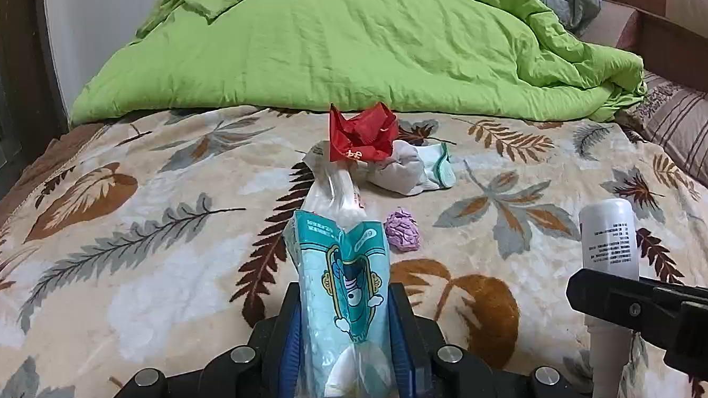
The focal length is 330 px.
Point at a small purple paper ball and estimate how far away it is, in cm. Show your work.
Position in the image: (402, 229)
Edges: (396, 210), (407, 252)
Span in the image = √((407 - 396)² + (252 - 210)²) = 43 px
Real span ≈ 3.4 cm
Distance from the camera = focal length × real span / span in the image = 330 × 3.4 / 43 = 26.1 cm
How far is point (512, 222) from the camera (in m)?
0.282
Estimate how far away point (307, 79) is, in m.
0.497
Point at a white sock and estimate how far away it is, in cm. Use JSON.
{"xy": [410, 171], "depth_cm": 29.2}
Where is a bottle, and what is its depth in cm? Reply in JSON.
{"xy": [608, 237], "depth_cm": 10.9}
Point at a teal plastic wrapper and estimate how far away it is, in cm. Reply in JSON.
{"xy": [341, 279], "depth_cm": 11.5}
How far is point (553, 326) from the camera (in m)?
0.180
